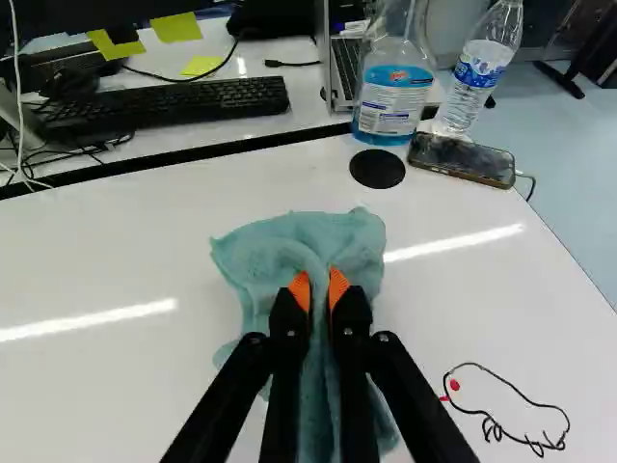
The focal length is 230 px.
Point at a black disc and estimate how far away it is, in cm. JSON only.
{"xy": [378, 169], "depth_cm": 37.4}
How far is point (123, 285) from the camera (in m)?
0.276
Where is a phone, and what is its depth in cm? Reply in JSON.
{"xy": [450, 156], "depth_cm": 37.3}
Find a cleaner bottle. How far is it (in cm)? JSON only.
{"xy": [395, 72], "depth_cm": 30.6}
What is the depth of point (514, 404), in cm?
21.8
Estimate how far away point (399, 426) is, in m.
0.104
